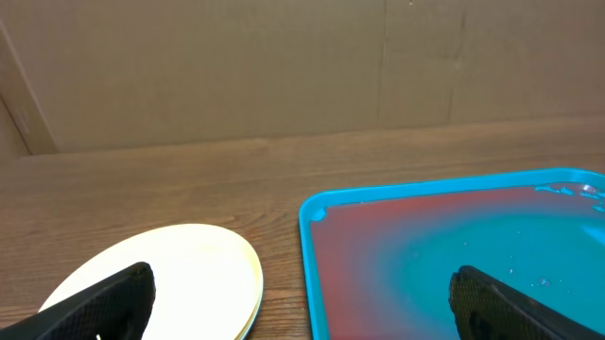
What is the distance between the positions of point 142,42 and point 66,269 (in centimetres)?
39.0

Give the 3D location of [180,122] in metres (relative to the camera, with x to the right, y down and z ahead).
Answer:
(-0.244, -0.096, 0.604)

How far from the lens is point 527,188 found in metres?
0.406

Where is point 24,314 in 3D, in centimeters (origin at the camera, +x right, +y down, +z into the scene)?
(-26.3, 13.6, 28.7)

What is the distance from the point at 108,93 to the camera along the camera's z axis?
0.572m

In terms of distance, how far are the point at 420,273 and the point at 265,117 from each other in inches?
16.41

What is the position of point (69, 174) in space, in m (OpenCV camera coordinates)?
(-0.409, 0.006, 0.530)

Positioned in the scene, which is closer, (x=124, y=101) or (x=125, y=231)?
(x=125, y=231)

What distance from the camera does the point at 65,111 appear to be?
0.585 m

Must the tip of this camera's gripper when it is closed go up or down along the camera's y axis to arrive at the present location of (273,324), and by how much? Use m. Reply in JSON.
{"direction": "down", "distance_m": 0.099}

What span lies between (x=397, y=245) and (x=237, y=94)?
0.406 metres

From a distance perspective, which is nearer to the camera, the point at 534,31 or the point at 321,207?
the point at 321,207

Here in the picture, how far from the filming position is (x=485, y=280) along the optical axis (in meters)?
0.081

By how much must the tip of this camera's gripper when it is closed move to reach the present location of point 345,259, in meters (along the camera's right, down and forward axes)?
(0.044, 0.059, 0.226)

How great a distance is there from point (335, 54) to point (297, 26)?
0.270ft

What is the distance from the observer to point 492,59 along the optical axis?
1.880 feet

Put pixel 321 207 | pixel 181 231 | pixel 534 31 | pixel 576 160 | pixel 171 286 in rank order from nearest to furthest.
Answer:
pixel 171 286, pixel 181 231, pixel 321 207, pixel 576 160, pixel 534 31

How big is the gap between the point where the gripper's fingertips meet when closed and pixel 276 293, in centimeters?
21.5

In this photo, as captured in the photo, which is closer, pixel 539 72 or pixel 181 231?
pixel 181 231

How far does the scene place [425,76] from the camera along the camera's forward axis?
1.909ft

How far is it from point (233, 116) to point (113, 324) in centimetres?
55.3

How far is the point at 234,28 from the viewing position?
20.86 inches

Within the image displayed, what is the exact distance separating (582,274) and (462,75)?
41.3 centimetres

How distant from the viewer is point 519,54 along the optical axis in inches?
22.46

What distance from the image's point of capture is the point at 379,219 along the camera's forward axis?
37.2 centimetres

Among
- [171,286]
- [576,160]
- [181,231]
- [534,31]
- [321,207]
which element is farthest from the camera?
[534,31]

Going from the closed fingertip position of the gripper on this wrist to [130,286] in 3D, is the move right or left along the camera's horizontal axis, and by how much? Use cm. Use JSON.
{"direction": "left", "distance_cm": 4.6}
